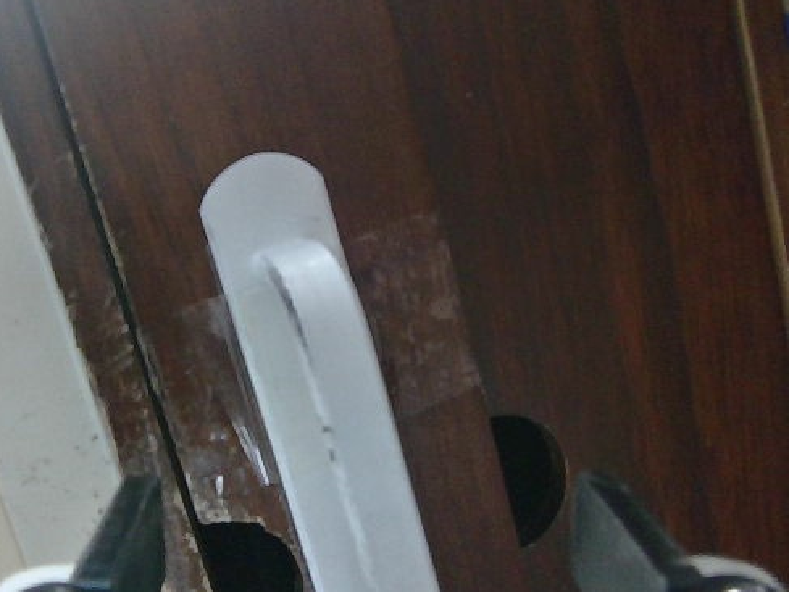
Prompt: Vertically, in the tool's frame, how far is it from the tool tip's line to the handle at x=292, y=300, in cm?
Response: up 3.9

Prompt: Sideways adjustment for the handle at x=292, y=300, in cm?
Response: left 1.5

Prompt: how far away is the handle at x=292, y=300 from the camera in this shot
In cm, please. Digits only.
Response: 14.7

